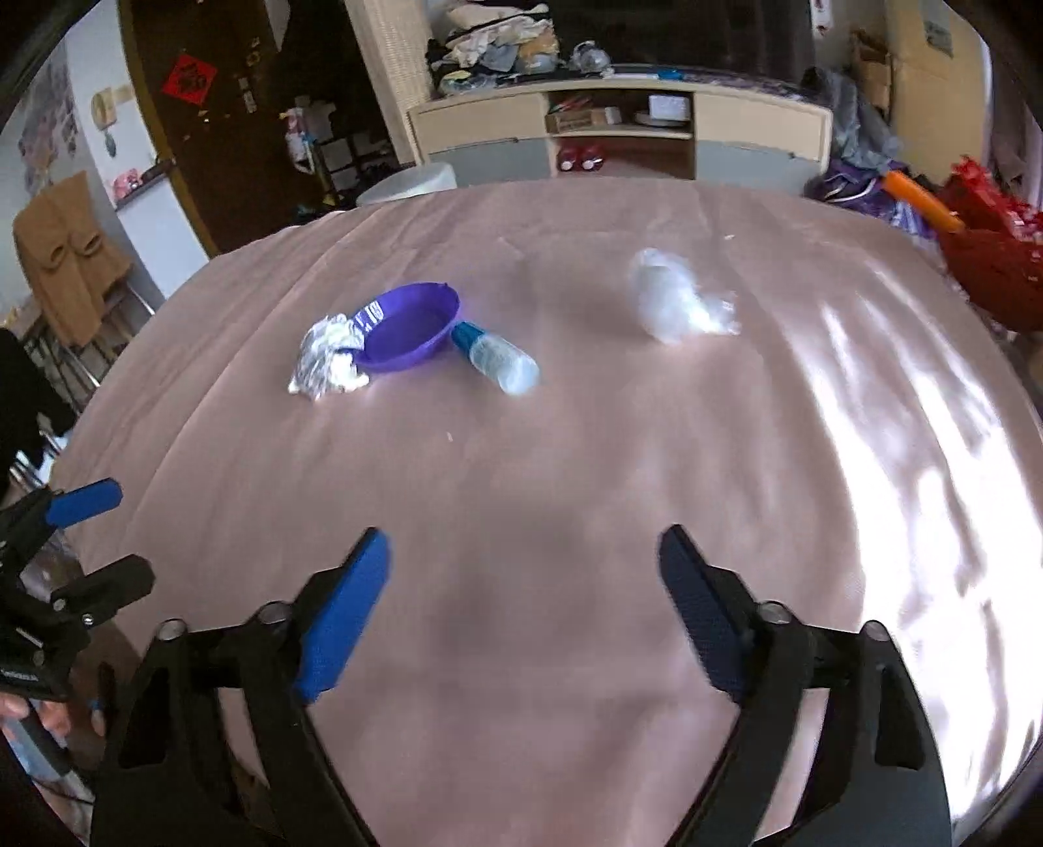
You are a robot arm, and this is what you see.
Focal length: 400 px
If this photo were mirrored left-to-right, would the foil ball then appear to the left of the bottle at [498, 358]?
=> No
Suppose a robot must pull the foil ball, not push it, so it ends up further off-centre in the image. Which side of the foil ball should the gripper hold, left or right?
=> Left
